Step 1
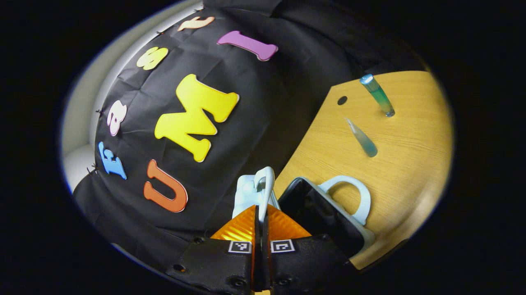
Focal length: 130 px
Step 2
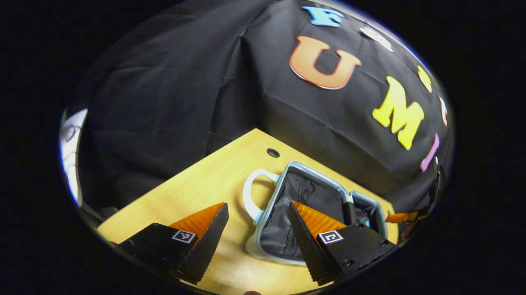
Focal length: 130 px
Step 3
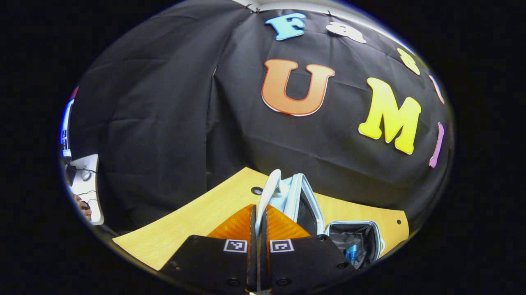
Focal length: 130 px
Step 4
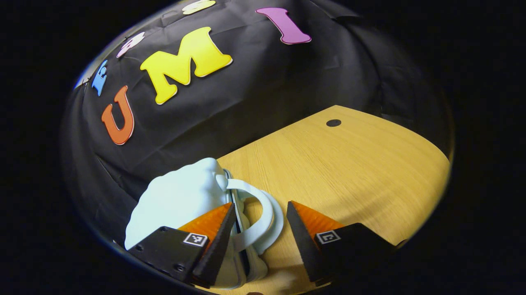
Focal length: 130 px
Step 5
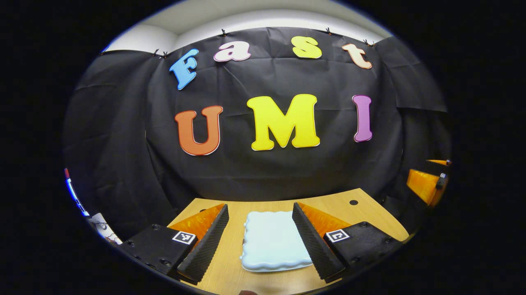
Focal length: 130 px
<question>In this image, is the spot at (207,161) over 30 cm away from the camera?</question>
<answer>Yes.</answer>
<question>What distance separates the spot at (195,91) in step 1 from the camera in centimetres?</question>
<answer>Roughly 44.0 cm.</answer>
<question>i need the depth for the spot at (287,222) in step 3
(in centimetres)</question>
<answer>Roughly 9.4 cm.</answer>
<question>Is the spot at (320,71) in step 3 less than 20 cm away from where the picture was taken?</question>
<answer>No.</answer>
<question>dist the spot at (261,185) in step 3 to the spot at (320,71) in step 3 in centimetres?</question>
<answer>Roughly 59.0 cm.</answer>
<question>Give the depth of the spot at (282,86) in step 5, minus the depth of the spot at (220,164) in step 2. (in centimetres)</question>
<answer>25.6 cm.</answer>
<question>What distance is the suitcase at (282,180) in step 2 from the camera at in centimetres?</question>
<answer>Roughly 26.4 cm.</answer>
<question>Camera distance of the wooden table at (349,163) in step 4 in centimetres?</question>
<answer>Roughly 23.6 cm.</answer>
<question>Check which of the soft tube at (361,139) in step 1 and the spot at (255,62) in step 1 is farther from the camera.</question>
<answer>The spot at (255,62) in step 1.</answer>
